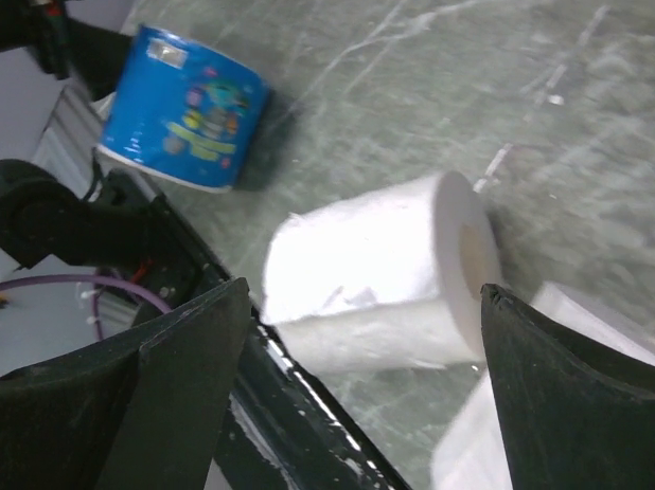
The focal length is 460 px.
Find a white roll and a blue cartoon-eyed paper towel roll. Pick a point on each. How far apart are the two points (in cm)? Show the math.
White roll: pixel (382, 265), depth ≈ 21.4 cm
Blue cartoon-eyed paper towel roll: pixel (191, 97), depth ≈ 32.9 cm
Difference across the image ≈ 17.6 cm
Depth difference = 32.9 - 21.4 = 11.5 cm
Straight-line distance = √(difference across the image² + depth difference²) = √(17.6² + 11.5²) = 21.0 cm
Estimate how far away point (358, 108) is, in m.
0.361
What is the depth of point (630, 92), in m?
0.262
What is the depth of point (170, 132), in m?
0.329
